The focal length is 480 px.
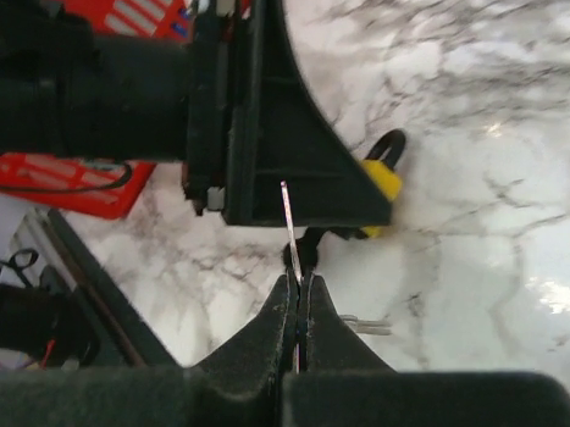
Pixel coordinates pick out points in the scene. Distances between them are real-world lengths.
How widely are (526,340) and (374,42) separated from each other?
0.760ft

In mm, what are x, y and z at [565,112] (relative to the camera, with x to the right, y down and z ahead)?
(135, -48, 220)

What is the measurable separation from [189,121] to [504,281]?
15.5 centimetres

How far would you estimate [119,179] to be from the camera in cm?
47.1

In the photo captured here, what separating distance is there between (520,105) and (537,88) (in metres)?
0.012

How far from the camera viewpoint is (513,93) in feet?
0.800

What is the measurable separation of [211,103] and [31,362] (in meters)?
0.446

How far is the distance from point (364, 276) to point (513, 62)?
0.466ft

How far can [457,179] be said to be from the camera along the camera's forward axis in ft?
0.814

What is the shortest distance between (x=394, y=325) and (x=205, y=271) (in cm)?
17.8

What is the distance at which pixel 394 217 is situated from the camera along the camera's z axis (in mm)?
267

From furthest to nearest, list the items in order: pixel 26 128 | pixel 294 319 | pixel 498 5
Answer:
pixel 498 5
pixel 26 128
pixel 294 319

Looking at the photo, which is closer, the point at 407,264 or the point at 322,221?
the point at 322,221

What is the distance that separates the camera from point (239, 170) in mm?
197

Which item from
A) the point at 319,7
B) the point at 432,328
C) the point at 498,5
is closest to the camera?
the point at 432,328

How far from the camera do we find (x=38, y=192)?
1.432ft

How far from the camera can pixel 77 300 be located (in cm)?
51.3

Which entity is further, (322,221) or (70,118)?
(322,221)

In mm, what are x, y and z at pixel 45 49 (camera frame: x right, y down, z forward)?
(-90, -62, 189)

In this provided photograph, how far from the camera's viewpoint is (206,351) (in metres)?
0.338

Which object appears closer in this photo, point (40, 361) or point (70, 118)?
point (70, 118)

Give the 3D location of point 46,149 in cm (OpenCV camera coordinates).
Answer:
(-9.9, -2.7, 20.8)

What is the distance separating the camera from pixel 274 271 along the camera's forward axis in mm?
321
